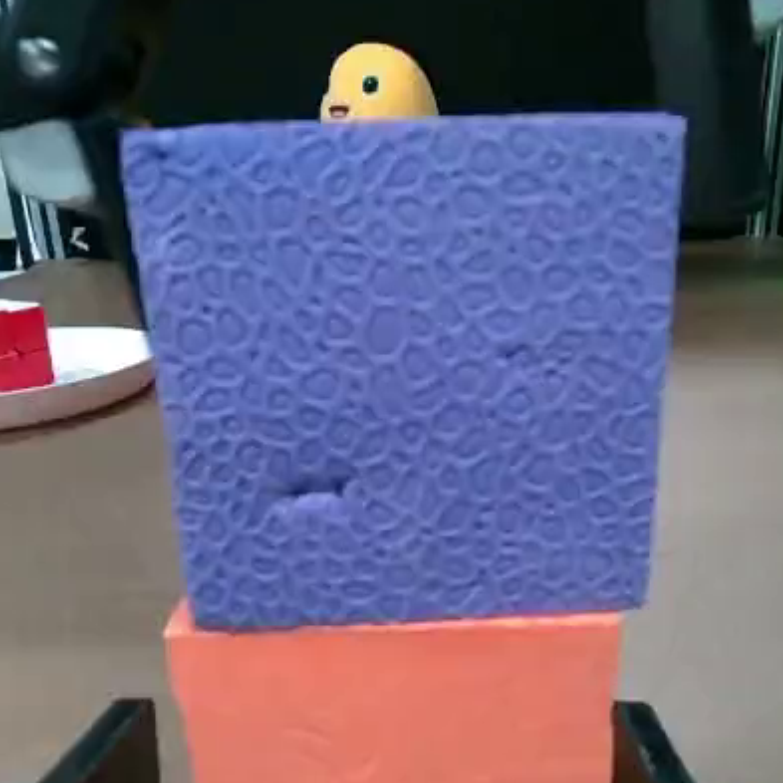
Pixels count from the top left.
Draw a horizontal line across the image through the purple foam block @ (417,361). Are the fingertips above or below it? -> below
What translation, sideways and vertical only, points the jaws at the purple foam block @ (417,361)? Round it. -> right: 1 cm, up: 7 cm
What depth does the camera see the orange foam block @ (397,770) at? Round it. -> 11 cm
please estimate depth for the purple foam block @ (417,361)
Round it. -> 9 cm
